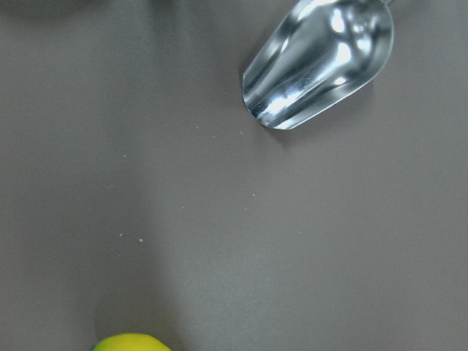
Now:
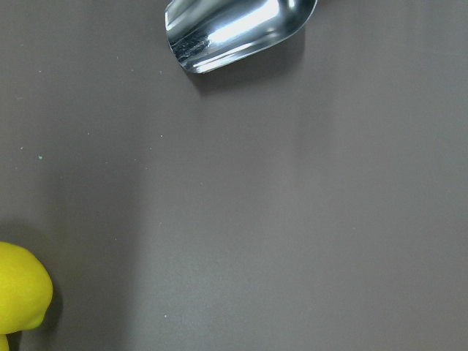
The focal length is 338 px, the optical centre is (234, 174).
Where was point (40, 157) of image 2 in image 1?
[141, 240]
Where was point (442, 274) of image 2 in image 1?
out of view
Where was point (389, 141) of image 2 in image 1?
[467, 156]
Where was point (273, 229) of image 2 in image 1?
[375, 262]
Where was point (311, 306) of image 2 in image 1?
[423, 328]
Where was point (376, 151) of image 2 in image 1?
[457, 168]
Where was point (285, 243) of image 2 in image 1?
[389, 274]
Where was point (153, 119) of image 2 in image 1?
[243, 180]
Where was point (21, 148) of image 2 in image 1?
[120, 234]
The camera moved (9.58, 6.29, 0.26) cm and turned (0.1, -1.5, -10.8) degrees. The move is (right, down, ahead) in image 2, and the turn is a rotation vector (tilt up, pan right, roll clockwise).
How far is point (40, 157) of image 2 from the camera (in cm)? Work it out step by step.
Same point in image 1: (141, 240)
Lens distortion: small
Without the rotation = (141, 240) rotated by (-0.1, 1.5, 10.8) degrees = (140, 222)
Parallax in x = 140 - 40 = 100 px
Pixels from centre = 140 - 234 = -94 px
Depth = (focal length * move right - pixels from centre * move ahead) / parallax = (338 * 9.58 - (-94) * 0.26) / 100 = (3238.04 - (-24.44)) / 100 = 3262.48 / 100 = 32.6 cm
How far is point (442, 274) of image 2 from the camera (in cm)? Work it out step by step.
Same point in image 1: out of view, so can't triangulate
Depth by eye ~ 35.8 cm
